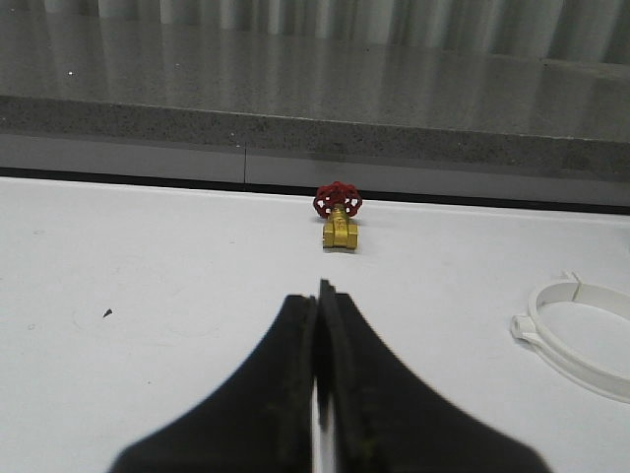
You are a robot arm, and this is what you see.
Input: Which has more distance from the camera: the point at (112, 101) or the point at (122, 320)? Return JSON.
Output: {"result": "point at (112, 101)"}
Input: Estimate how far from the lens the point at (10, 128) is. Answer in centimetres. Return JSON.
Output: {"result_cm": 54.4}
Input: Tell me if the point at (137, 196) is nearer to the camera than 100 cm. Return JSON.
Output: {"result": true}
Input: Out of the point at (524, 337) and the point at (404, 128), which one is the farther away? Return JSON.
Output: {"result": "point at (404, 128)"}
